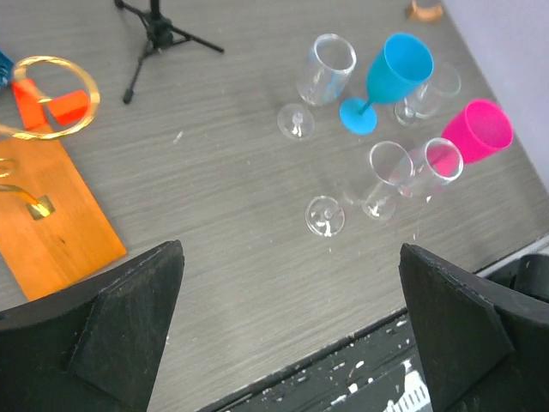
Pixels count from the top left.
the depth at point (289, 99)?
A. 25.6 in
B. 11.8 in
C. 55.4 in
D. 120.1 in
A

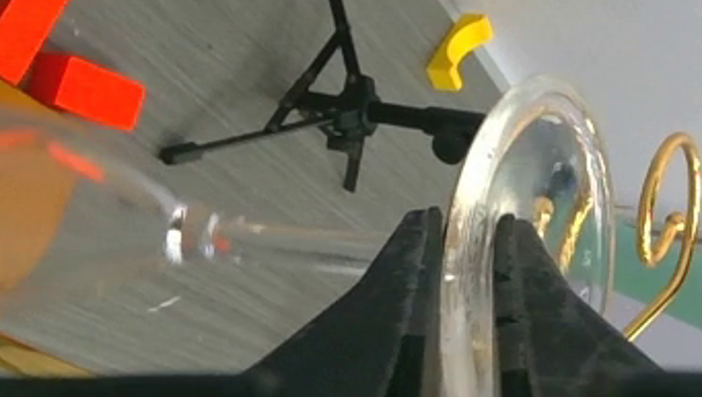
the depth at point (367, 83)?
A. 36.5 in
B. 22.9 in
B

